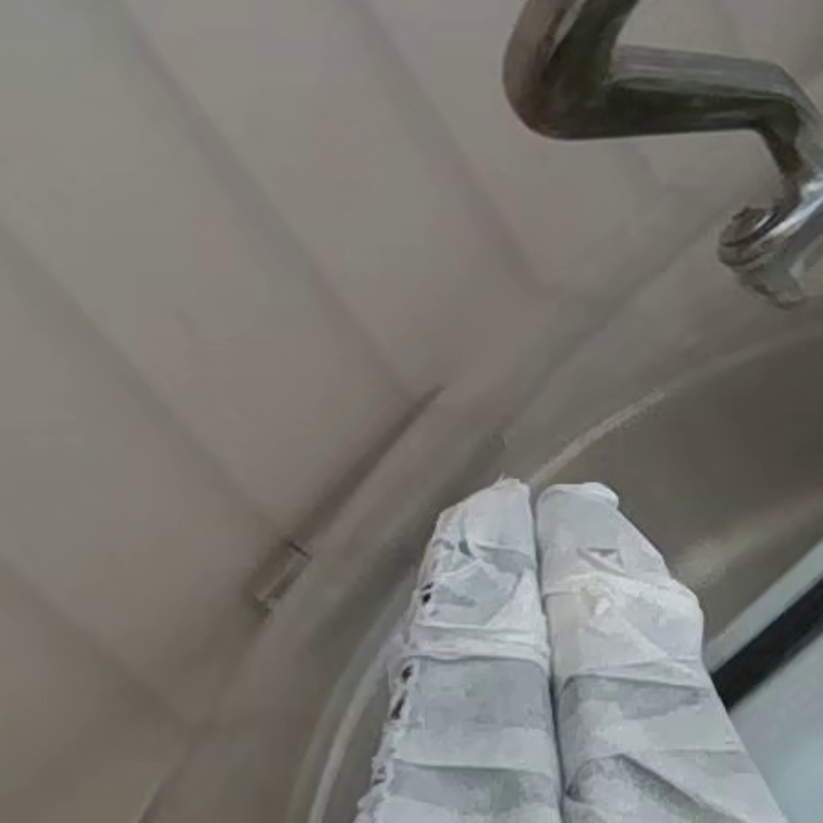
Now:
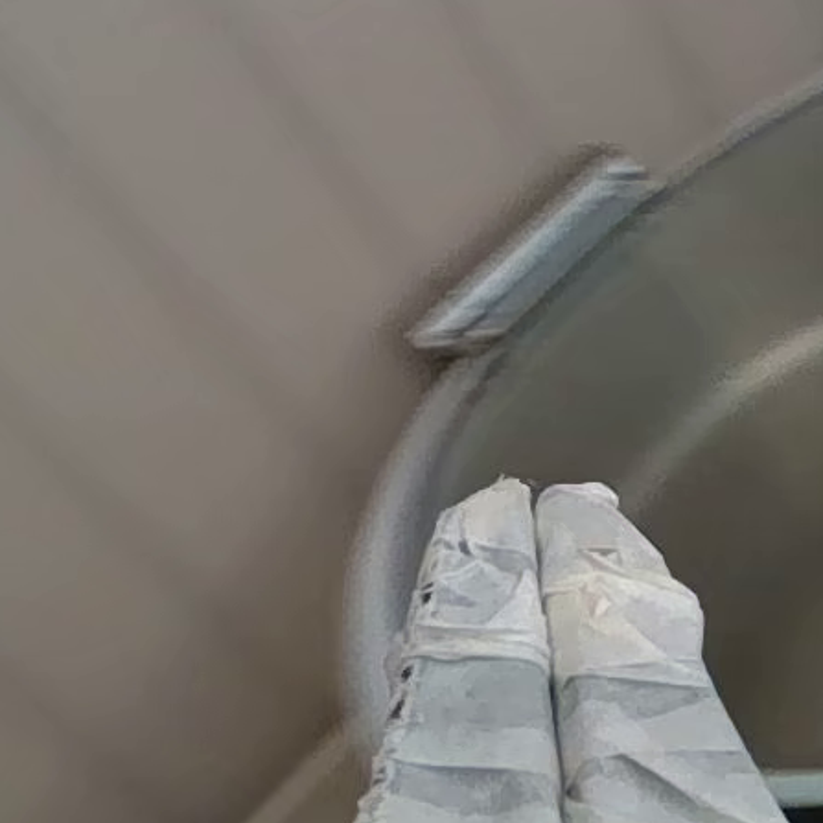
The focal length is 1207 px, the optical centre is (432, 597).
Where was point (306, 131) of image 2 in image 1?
[109, 393]
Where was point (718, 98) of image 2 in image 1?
[541, 306]
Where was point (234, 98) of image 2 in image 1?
[25, 369]
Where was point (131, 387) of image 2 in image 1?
out of view
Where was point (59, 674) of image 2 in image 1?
out of view
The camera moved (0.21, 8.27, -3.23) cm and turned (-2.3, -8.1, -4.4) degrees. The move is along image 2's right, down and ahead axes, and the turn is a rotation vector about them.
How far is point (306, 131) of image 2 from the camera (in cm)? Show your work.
Same point in image 1: (109, 393)
Lens distortion: small
Without the rotation = (109, 393) rotated by (2.3, 8.1, 4.4) degrees = (302, 331)
Parallax in y = 331 - 131 = 200 px
Pixels from centre = 331 - 597 = -266 px
Depth = (focal length * move down - pixels from centre * move ahead) / parallax = (1207 * 8.27 - (-266) * (-3.23)) / 200 = (9981.89 - 859.18) / 200 = 9122.71 / 200 = 45.6 cm
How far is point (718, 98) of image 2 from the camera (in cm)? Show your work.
Same point in image 1: (541, 306)
Lens distortion: small
Without the rotation = (541, 306) rotated by (2.3, 8.1, 4.4) degrees = (743, 263)
Parallax in y = 263 - 98 = 165 px
Pixels from centre = 263 - 597 = -334 px
Depth = (focal length * move down - pixels from centre * move ahead) / parallax = (1207 * 8.27 - (-334) * (-3.23)) / 165 = (9981.89 - 1078.82) / 165 = 8903.07 / 165 = 54.0 cm
